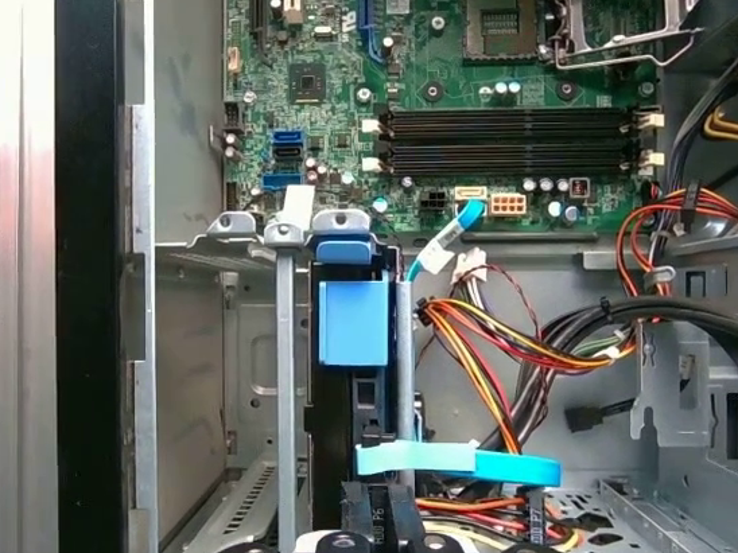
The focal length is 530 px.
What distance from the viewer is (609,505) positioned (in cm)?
28.4

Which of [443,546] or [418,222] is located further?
[418,222]

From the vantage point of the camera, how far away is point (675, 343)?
0.257 m

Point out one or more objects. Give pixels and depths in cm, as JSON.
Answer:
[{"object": "disk", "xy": [353, 322], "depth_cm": 16.3}]

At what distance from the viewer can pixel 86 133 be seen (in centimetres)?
15.0

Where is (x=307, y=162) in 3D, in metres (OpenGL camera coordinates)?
(-0.035, 0.065, -0.303)

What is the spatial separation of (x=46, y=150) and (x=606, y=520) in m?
0.388

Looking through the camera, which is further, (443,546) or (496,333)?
(496,333)

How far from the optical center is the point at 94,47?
151 millimetres

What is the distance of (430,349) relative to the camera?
315 millimetres

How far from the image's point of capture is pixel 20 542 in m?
0.321

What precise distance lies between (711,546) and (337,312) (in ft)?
0.695

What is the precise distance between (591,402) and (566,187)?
12.6 centimetres

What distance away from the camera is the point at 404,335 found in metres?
0.173

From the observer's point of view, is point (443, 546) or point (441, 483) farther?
point (441, 483)

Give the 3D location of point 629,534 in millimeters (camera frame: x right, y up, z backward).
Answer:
(123, -122, -248)

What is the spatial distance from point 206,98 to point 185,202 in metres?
0.068

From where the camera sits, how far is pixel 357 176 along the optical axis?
30.4 cm
